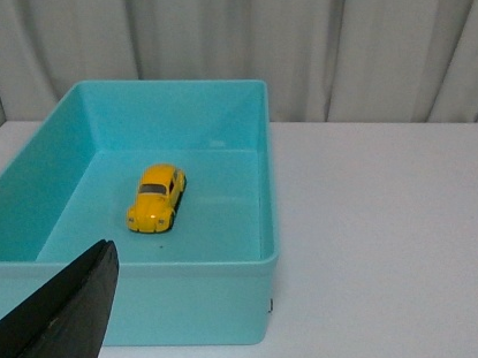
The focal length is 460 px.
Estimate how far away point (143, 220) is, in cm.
46.0
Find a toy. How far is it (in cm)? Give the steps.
Location: (160, 187)
Opposite edges: (137, 193), (177, 206)
Apparent size = √((177 − 137)² + (206 − 193)²) = 42 px
True size ≈ 4.3 cm
Distance = focal length × true size / apparent size = 460 × 4.3 / 42 = 47.1 cm
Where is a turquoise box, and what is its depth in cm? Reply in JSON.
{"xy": [55, 192], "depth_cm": 49.5}
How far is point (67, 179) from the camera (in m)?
0.53
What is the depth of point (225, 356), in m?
0.36
